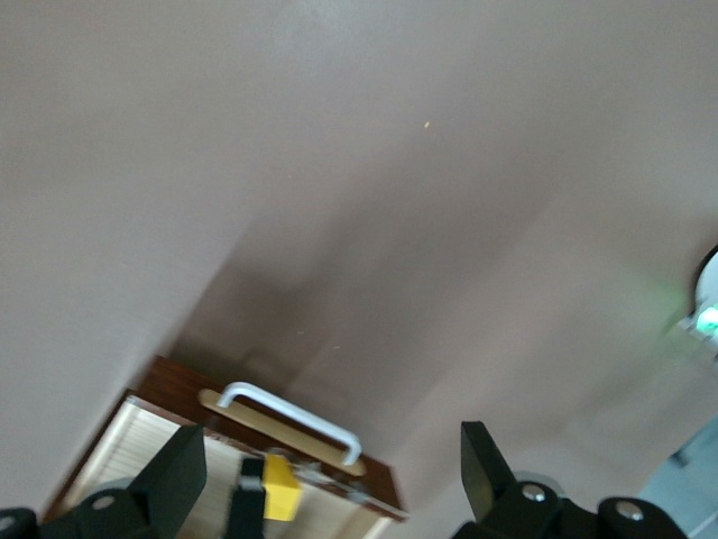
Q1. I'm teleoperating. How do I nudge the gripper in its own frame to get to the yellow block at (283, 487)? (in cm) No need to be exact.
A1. 7 to the left, 21 down, 28 forward

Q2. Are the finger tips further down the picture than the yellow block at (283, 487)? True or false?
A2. false

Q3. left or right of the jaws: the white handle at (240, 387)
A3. left

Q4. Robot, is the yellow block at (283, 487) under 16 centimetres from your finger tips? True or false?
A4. false

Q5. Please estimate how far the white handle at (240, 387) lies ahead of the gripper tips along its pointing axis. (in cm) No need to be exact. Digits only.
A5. 28

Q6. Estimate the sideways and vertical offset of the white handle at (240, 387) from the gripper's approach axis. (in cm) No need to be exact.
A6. 11 to the left, 9 down

